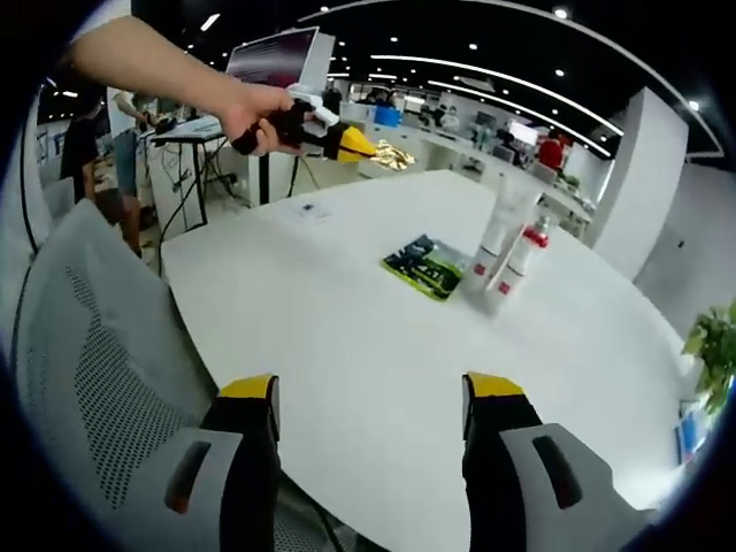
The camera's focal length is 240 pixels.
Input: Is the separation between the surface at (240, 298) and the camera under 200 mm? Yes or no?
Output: No.
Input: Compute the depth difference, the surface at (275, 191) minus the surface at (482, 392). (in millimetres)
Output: About 1880 mm.
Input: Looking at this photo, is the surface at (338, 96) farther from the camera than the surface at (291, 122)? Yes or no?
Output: Yes.
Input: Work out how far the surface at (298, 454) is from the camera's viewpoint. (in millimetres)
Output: About 153 mm.
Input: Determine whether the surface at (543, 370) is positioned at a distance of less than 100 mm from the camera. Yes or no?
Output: No.
